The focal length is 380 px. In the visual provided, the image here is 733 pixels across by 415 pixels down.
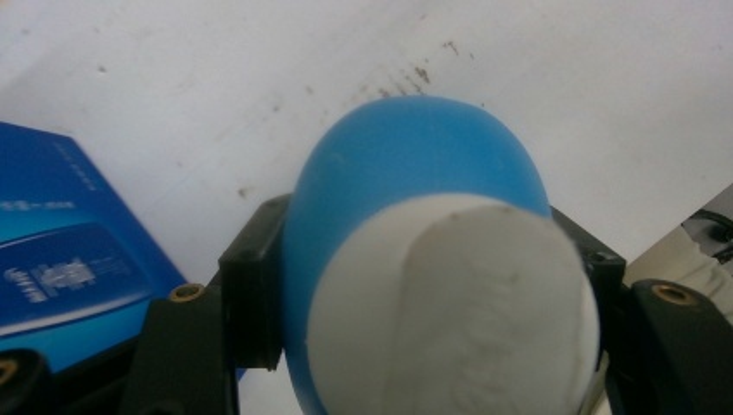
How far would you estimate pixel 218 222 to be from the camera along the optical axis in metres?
0.32

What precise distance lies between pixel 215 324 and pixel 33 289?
0.19m

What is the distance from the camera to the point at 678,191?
1.042 ft

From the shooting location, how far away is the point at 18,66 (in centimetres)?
30.9

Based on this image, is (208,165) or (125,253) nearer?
(125,253)

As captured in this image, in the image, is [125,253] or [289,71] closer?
[125,253]

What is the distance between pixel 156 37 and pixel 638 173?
421mm

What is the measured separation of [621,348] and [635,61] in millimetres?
332

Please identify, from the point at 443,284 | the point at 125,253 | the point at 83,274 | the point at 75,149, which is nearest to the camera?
the point at 443,284

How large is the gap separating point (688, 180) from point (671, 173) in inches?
0.64

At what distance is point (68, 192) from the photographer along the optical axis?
26.1 cm

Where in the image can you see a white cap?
(450,303)

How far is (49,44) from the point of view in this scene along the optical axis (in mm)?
309

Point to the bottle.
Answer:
(415, 156)

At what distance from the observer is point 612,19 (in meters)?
0.31

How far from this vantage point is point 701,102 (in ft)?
1.03

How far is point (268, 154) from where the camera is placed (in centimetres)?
31.4

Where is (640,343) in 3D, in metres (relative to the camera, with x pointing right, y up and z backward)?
(0.049, -0.024, -0.067)

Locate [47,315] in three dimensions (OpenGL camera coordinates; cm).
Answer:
(-16.3, -5.5, -19.0)
